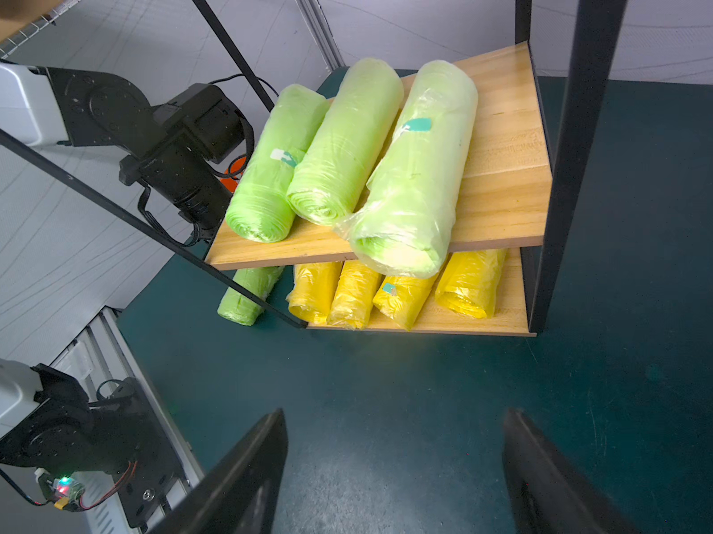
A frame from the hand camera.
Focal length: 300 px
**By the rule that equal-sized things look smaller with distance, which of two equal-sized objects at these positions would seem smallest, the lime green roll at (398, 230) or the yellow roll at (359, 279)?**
the yellow roll

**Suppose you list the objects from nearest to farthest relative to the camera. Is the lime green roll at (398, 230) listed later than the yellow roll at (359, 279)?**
no

